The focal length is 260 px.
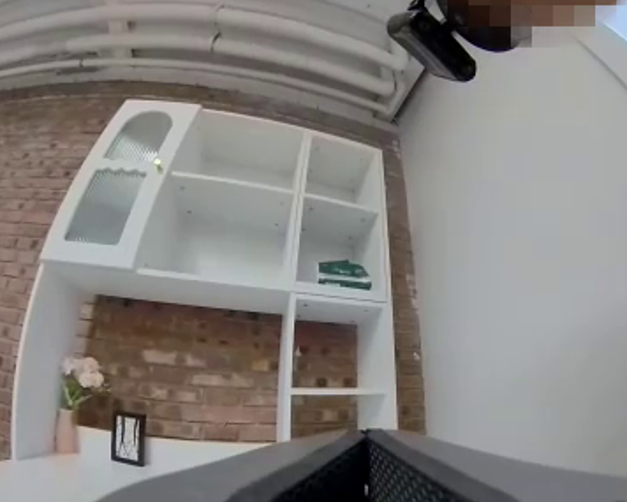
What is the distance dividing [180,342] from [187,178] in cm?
53.5

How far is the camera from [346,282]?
0.766 m

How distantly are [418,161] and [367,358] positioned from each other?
1081 mm

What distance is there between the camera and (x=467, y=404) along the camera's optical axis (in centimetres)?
70.2

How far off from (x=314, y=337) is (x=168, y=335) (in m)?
0.521

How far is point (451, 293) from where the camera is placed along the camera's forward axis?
0.919 meters

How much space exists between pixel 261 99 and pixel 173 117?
0.781m

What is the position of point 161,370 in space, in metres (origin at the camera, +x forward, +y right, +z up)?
(0.804, -0.528, -0.381)

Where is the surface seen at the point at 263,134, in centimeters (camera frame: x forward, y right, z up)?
(103.2, -20.2, 45.3)

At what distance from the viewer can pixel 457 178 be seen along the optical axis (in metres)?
1.013

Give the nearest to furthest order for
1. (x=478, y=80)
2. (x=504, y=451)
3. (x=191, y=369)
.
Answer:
(x=504, y=451) → (x=191, y=369) → (x=478, y=80)

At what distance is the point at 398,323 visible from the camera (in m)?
1.069

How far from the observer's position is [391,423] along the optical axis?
605mm

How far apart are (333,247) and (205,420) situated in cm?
78.1

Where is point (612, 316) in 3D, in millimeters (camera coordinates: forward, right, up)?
(347, 646, -118)

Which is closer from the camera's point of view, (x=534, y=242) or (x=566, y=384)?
(x=566, y=384)

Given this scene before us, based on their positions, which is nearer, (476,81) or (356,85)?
(476,81)

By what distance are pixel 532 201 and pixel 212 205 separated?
103.2cm

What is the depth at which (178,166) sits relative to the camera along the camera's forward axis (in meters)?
0.869

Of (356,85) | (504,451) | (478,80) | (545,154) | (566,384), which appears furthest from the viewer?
(356,85)

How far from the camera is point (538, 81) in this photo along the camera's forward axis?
64.4 cm

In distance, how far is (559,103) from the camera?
1.847 ft

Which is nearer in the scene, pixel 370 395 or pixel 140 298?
pixel 370 395
